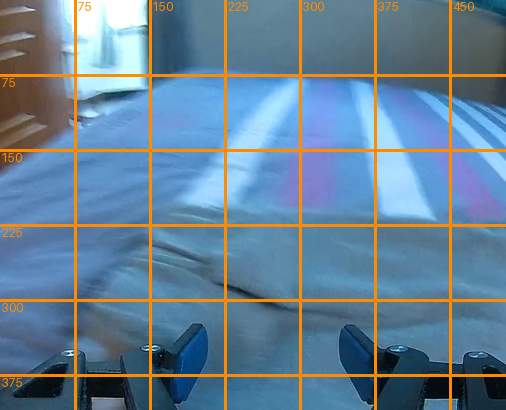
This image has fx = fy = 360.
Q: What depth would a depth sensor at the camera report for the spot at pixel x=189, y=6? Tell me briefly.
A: About 160.1 centimeters from the camera.
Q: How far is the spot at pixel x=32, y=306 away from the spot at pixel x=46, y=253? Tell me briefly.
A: Estimated: 6.1 centimeters.
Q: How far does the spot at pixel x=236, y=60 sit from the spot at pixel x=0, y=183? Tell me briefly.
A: About 148.3 centimeters apart.
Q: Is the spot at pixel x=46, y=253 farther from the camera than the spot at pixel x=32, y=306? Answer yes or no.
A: Yes.
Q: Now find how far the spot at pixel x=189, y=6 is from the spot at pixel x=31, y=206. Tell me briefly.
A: About 162.6 centimeters apart.
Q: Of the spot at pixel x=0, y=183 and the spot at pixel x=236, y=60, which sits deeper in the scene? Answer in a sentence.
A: I'd go with the spot at pixel x=236, y=60.
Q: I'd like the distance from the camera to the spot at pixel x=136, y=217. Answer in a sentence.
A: It's 31.2 centimeters away.
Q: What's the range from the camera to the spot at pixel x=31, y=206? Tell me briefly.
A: Somewhere near 32.7 centimeters.
